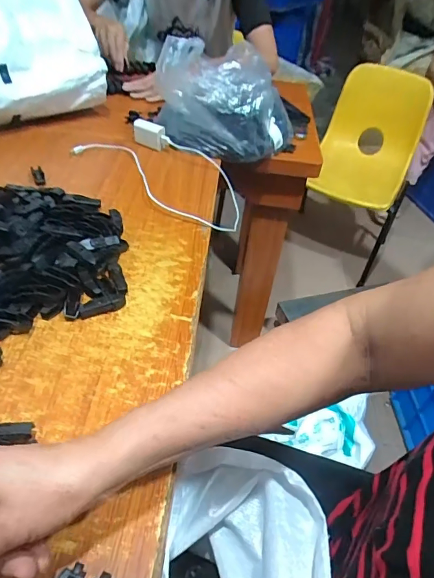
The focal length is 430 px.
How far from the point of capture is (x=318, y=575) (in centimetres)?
30.6

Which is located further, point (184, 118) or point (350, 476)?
point (184, 118)

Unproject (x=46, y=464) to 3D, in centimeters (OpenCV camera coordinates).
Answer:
(-10.8, 11.2, 26.5)

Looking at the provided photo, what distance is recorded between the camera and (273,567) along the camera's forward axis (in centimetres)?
33.5

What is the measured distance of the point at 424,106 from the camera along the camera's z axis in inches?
63.17

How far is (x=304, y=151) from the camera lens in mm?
893

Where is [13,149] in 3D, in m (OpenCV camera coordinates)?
(-0.350, -0.236, 0.768)

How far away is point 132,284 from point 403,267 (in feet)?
5.60

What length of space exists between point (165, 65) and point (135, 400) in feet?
1.90

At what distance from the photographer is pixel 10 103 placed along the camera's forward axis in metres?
0.77

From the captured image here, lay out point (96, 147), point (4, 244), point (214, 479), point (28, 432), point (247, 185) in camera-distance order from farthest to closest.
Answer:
1. point (247, 185)
2. point (96, 147)
3. point (4, 244)
4. point (214, 479)
5. point (28, 432)

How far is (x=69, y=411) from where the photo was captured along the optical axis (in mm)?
399

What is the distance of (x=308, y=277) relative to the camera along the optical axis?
166.0 cm

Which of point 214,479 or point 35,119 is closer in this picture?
point 214,479

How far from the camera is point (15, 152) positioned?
0.76 meters

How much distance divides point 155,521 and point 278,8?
2.56 m

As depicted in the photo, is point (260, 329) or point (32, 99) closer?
point (32, 99)

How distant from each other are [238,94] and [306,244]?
97.5cm

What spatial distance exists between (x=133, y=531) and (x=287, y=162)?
71.7 cm

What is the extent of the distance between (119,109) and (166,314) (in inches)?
24.82

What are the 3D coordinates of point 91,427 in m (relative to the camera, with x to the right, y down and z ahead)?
(-0.116, 0.129, 0.387)

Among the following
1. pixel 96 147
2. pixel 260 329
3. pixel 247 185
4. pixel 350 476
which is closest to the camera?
pixel 350 476

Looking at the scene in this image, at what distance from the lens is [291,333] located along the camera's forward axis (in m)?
0.33
